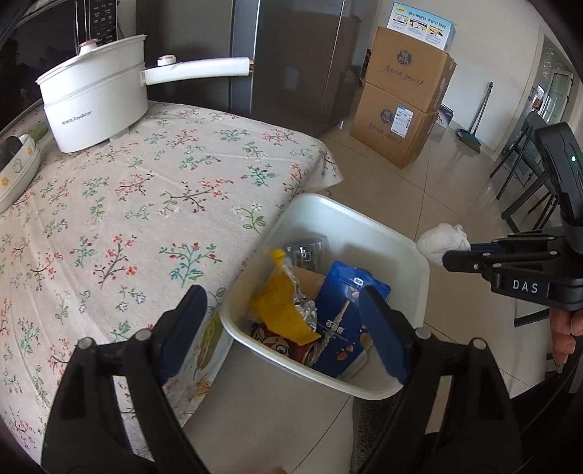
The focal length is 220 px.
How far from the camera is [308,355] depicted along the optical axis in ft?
0.896

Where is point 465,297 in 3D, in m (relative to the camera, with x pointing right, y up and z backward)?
(0.606, -0.226, -0.529)

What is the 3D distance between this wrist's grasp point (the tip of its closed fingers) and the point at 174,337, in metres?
0.072

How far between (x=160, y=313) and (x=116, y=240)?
95mm

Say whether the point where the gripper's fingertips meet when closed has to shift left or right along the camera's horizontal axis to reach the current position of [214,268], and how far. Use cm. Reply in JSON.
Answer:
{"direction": "left", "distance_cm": 5.5}

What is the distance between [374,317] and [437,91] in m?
1.018

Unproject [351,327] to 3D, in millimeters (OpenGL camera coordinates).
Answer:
(95, -136, -278)

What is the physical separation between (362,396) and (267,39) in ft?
1.970

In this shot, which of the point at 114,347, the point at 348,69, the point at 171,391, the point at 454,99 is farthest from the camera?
the point at 454,99

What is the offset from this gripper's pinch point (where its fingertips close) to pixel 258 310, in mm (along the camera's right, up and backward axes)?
(-32, -74, -155)

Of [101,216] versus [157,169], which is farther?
[157,169]

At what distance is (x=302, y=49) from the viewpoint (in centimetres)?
45.4

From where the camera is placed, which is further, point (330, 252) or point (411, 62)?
point (411, 62)

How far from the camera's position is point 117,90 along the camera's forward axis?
0.776ft

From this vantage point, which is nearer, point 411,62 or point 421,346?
point 421,346

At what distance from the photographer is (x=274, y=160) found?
275 mm

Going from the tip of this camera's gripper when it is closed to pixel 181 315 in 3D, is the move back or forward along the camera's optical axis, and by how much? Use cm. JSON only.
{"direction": "back", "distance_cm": 4.8}

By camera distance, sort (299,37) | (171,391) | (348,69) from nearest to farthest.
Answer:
1. (171,391)
2. (299,37)
3. (348,69)

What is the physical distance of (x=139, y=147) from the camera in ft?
0.919

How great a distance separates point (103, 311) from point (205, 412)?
0.334 meters

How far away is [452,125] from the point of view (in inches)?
66.61

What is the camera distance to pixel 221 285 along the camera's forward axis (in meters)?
0.171

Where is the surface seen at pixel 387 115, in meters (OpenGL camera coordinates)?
(0.465, 0.505, -0.821)

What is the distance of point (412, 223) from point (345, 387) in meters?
0.689

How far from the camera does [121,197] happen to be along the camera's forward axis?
21.3cm

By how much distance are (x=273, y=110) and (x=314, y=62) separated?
231 mm

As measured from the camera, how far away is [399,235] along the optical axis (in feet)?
0.959
